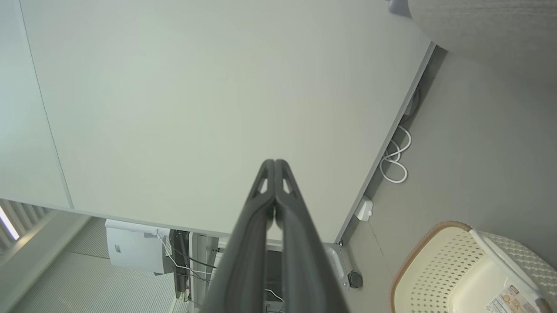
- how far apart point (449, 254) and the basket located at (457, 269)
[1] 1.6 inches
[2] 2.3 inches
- [2] 2.3 inches
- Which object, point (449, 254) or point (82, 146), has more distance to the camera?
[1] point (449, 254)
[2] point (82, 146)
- [2] point (82, 146)
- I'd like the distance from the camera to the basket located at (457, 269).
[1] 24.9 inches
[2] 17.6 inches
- [2] 17.6 inches
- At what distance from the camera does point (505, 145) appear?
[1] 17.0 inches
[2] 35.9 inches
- [1] 17.0 inches
